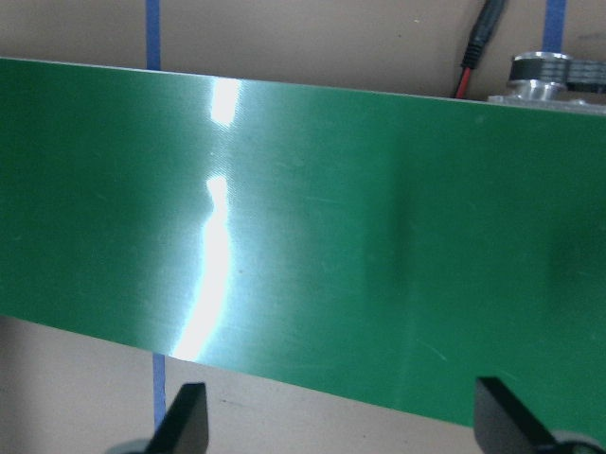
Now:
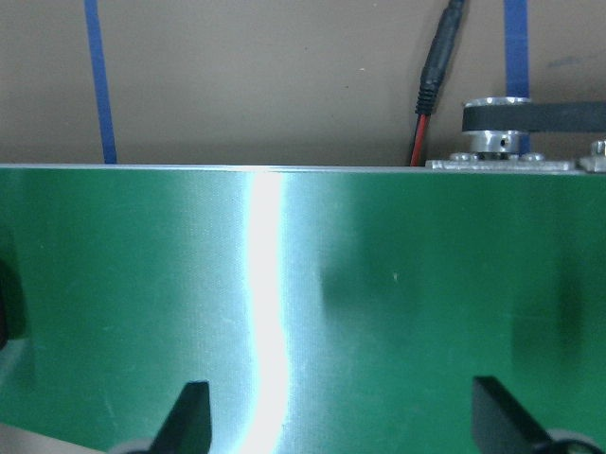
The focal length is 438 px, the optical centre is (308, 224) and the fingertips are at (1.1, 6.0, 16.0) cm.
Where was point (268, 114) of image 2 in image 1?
[322, 52]
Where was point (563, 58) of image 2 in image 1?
[592, 33]
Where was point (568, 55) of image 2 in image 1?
[597, 31]
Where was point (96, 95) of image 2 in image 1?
[146, 14]
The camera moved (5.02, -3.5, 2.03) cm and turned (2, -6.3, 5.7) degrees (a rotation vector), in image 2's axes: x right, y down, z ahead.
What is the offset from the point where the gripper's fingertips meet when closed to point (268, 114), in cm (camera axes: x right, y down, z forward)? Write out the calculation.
Match in image 1: (322, 52)
Lens distortion: small
Without the rotation = (322, 52) rotated by (-2, 6.3, -5.7) degrees = (354, 65)
Shift in x = 354 − 268 = 86 px
Pixels from centre = 354 − 308 = 46 px
Depth = (focal length × move right − pixels from centre × move ahead) / shift = (438 × 5.02 − 46 × 2.03) / 86 = (2198.76 − 93.38) / 86 = 2105.38 / 86 = 24.5 cm
Right of the camera = (x − centre x) × depth / focal length = (268 − 308) × 24.5 / 438 = -2.2 cm
Down from the camera = (y − centre y) × depth / focal length = (114 − 224) × 24.5 / 438 = -6.2 cm
From the fingertips = (right, down, depth) − fingertips = (-2.2, -6.2, 24.5) − (1.1, 6.0, 16.0) = (-3.3, -12.2, 8.5) cm
Between the fingers? no
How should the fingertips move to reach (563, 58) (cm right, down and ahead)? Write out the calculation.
Match in image 1: (592, 33)
Lens distortion: small
Without the rotation = (592, 33) rotated by (-2, 6.3, -5.7) degrees = (639, 5)
Shift in x = 639 − 563 = 76 px
Pixels from centre = 639 − 308 = 331 px
Depth = (focal length × move right − pixels from centre × move ahead) / shift = (438 × 5.02 − 331 × 2.03) / 76 = (2198.76 − 671.93) / 76 = 1526.83 / 76 = 20.1 cm
Right of the camera = (x − centre x) × depth / focal length = (563 − 308) × 20.1 / 438 = 11.7 cm
Down from the camera = (y − centre y) × depth / focal length = (58 − 224) × 20.1 / 438 = -7.6 cm
From the fingertips = (right, down, depth) − fingertips = (11.7, -7.6, 20.1) − (1.1, 6.0, 16.0) = (10.6, -13.6, 4.1) cm
Between the fingers? no
